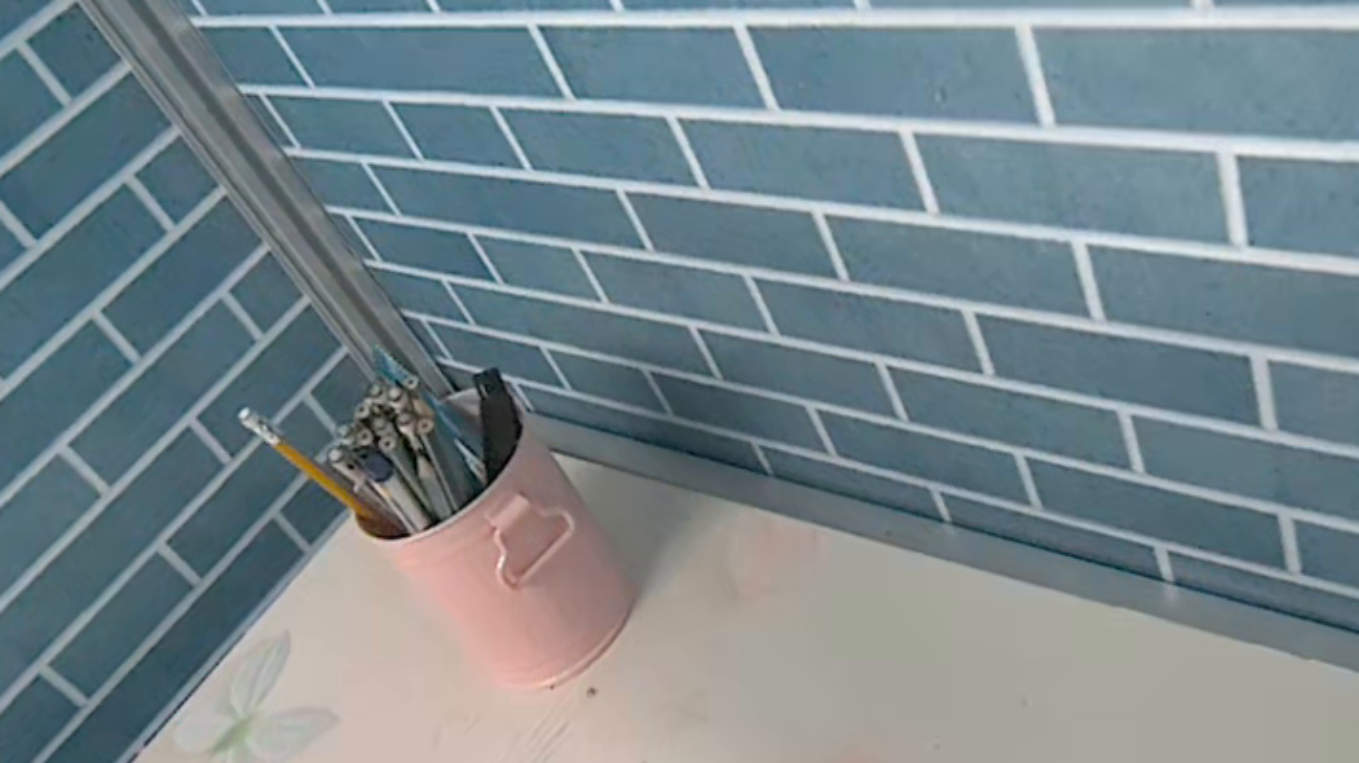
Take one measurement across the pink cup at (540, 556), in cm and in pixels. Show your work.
Physical size ≈ 8.4 cm
Opposite edges: (451, 627), (592, 515)
Apparent size = √((592 - 451)² + (627 - 515)²) = 180 px
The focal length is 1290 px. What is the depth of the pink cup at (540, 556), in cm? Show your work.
Depth = focal length × physical size / apparent size = 1290 × 8.4 / 180 = 60.2 cm
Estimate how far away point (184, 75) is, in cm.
74.1
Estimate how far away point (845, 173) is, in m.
0.51
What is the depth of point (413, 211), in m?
0.75
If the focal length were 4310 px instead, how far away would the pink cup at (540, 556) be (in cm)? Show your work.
Depth = focal length × physical size / apparent size = 4310 × 8.4 / 180 = 201.1 cm
